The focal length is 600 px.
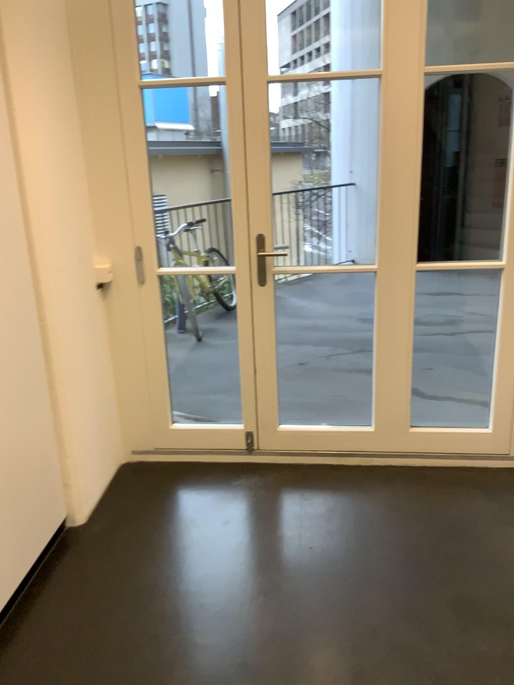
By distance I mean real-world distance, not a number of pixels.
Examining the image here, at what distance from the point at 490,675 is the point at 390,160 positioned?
186cm

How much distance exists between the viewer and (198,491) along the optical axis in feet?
8.94

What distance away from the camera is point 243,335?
9.06 feet

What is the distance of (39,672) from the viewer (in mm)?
1776

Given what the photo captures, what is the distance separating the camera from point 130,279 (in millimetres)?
2746

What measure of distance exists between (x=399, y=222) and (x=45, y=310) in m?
1.48

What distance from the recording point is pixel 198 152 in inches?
173

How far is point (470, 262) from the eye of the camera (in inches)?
107

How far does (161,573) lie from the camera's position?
2.17 metres

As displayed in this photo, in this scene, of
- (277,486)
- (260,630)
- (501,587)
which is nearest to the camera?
(260,630)

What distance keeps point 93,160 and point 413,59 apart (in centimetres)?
138

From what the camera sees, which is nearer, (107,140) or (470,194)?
(107,140)

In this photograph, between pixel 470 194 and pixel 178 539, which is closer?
pixel 178 539

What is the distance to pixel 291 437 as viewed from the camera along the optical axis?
289cm

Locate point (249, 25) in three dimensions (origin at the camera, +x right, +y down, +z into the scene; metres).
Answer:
(-0.03, -1.25, 2.39)

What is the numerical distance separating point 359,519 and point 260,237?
1.26m

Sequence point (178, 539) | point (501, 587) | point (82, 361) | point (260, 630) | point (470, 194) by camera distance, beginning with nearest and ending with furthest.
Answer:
point (260, 630)
point (501, 587)
point (178, 539)
point (82, 361)
point (470, 194)

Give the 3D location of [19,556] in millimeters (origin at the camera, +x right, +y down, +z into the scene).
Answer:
(-796, 720, 2034)

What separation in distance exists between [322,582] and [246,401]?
99 centimetres

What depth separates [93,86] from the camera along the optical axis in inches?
98.8

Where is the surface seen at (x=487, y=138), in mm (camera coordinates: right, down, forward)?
(1475, -1311, 3873)

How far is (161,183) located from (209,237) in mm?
521

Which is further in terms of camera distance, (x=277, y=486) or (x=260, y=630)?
(x=277, y=486)
